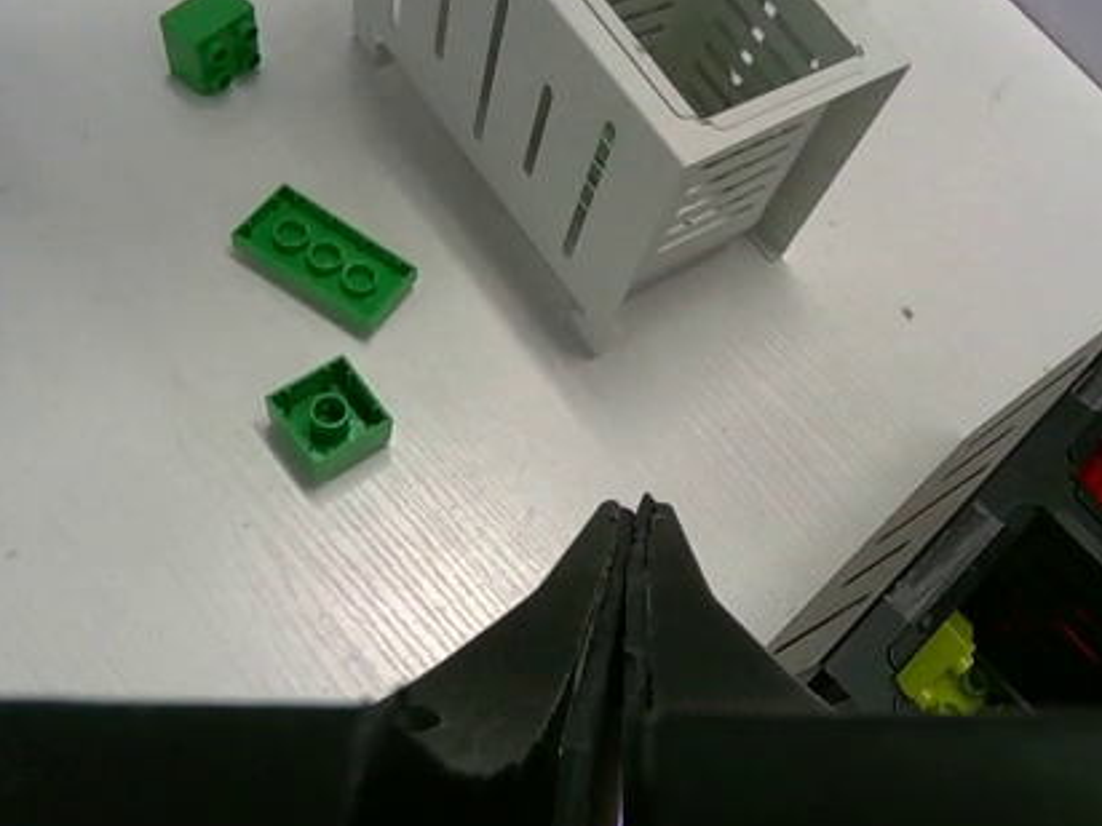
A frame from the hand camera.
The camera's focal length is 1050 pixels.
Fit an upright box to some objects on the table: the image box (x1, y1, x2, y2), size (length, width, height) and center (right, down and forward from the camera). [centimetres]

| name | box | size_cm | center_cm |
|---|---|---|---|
| green toy brick | [265, 358, 393, 484] | [3.6, 3.5, 2.3] | [-8.0, 0.4, 39.1] |

